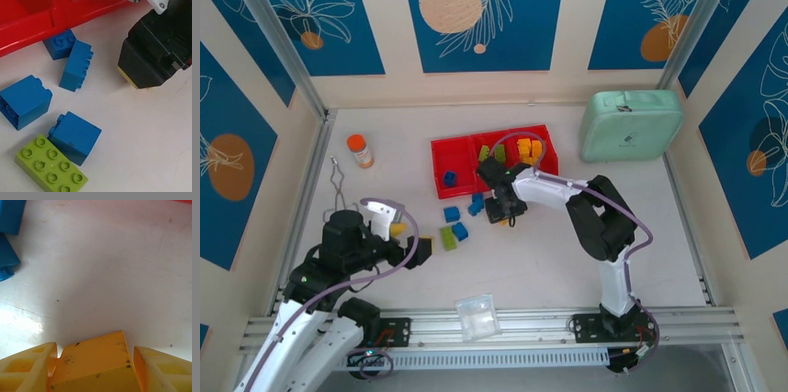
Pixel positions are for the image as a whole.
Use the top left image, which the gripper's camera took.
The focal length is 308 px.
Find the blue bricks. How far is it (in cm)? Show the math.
Position in the image: (24, 101)
Edges: (4, 114), (44, 87)
Size in pixels = √((44 - 4)² + (114 - 87)²) = 48 px
Actual size ≈ 4.9 cm
Depth = focal length · actual size / size in pixels = 308 · 4.9 / 48 = 31.4 cm
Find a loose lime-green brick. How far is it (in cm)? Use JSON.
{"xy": [52, 170], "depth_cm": 27.7}
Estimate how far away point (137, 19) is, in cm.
44.4
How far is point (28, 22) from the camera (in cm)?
31.6
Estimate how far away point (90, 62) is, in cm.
37.6
